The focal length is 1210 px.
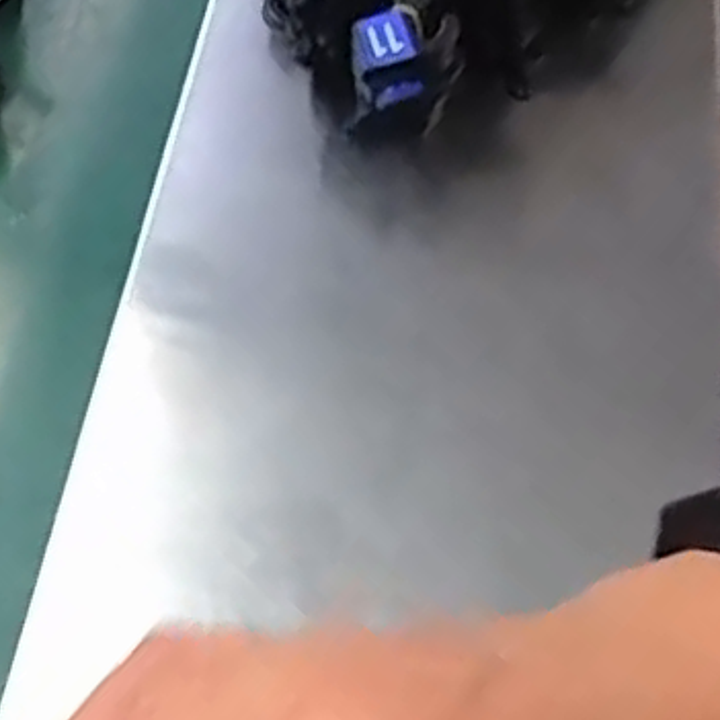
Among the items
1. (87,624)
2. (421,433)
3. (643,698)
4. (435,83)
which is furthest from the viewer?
(435,83)

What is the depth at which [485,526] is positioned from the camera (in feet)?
1.45

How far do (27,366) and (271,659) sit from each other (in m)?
0.30

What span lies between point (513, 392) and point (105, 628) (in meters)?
0.18

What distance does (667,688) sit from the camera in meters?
0.24

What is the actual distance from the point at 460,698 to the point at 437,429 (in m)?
0.24

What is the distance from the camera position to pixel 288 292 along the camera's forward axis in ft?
1.63

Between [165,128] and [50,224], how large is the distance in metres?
0.07

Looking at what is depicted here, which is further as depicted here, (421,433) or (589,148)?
(589,148)

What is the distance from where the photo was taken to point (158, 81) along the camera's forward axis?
57.4cm

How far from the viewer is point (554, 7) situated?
561mm

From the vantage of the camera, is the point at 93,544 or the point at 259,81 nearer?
the point at 93,544

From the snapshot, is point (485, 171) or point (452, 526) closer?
point (452, 526)

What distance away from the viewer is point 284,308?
49.3 cm

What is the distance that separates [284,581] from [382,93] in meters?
0.20

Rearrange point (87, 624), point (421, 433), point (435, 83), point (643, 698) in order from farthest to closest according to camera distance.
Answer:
point (435, 83)
point (421, 433)
point (87, 624)
point (643, 698)

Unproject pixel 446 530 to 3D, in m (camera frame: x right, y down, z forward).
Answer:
(0.031, 0.061, 0.439)

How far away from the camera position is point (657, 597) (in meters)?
0.26

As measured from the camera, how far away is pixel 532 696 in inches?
8.99

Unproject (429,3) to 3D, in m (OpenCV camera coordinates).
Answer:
(0.028, -0.146, 0.505)

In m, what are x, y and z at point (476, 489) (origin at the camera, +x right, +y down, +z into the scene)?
(0.043, 0.048, 0.452)

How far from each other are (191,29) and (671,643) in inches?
16.92

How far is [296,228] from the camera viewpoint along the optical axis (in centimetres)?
51.7
